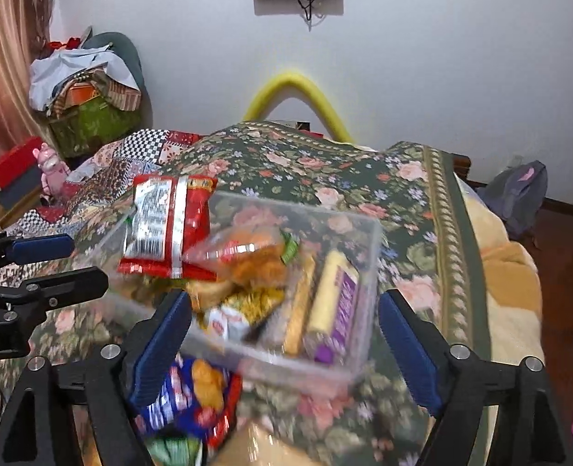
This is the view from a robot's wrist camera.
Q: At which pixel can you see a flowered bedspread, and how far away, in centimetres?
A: (x=407, y=202), 41.7 cm
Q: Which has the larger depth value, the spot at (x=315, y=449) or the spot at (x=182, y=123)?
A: spot at (x=182, y=123)
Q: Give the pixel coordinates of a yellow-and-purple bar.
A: (x=337, y=303)
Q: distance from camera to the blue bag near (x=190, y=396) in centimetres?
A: 16.7
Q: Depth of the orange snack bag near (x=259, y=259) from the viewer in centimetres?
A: 23.5
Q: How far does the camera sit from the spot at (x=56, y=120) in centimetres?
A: 107.8
